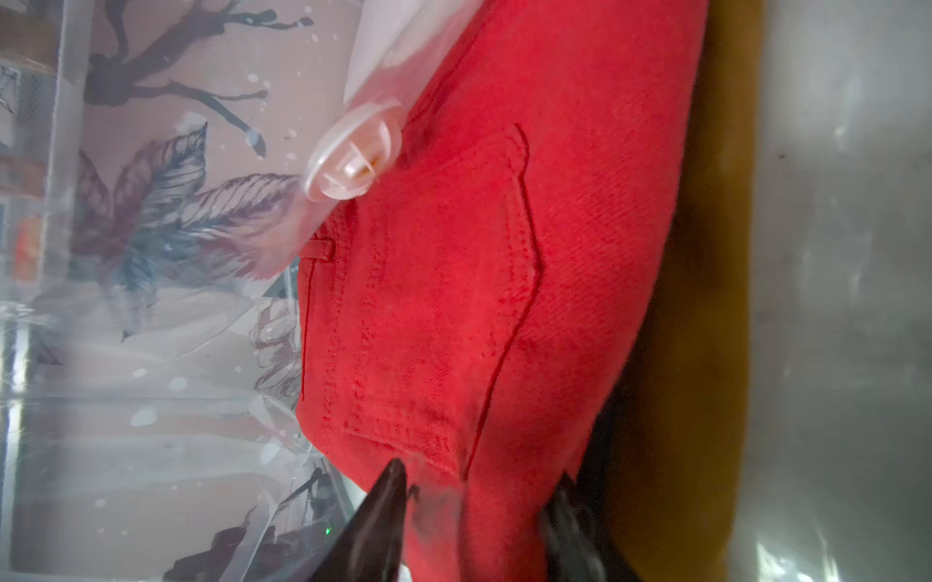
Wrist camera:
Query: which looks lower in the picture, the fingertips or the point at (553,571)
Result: In the picture, the point at (553,571) appears lower than the fingertips.
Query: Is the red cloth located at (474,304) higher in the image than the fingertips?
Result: Yes.
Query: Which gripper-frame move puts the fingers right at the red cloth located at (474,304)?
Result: You'd move 0.1 centimeters to the right, 3.3 centimeters up and 3.6 centimeters forward.
